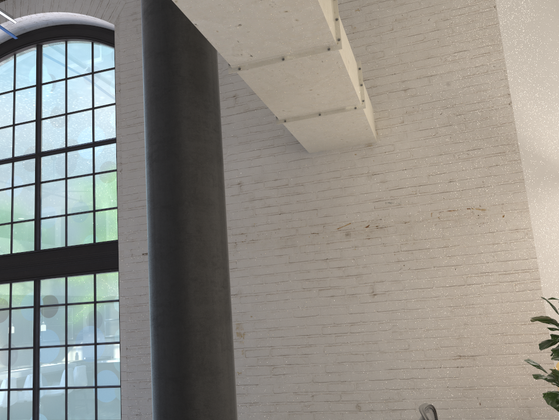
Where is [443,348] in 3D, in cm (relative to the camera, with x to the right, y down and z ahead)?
(126, 107, 396)

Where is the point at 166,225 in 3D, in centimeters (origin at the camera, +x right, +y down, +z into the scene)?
(-71, 10, 324)

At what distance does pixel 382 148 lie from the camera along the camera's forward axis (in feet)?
14.3

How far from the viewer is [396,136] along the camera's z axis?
4.35 m

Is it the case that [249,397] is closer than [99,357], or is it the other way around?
[249,397]

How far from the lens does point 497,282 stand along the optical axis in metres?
3.93

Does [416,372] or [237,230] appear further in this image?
[237,230]

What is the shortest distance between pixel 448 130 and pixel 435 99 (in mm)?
294

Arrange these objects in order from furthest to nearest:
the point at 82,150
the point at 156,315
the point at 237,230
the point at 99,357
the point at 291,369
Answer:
the point at 82,150 > the point at 99,357 > the point at 237,230 > the point at 291,369 > the point at 156,315

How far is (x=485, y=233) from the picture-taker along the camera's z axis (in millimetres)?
4014

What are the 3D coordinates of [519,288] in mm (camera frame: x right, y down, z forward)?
(1802, 586, 3878)

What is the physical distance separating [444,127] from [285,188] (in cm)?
142

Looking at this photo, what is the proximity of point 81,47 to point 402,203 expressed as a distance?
410cm

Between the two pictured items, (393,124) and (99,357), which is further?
(99,357)

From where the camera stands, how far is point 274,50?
2.75m

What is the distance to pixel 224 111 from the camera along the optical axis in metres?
4.89

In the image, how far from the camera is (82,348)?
5282mm

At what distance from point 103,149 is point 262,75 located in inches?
125

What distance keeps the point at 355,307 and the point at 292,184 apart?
1.19 metres

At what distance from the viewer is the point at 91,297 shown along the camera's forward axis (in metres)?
5.35

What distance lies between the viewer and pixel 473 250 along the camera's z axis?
402cm

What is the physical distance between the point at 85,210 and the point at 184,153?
270 centimetres

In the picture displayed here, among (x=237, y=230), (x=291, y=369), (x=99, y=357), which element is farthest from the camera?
(x=99, y=357)
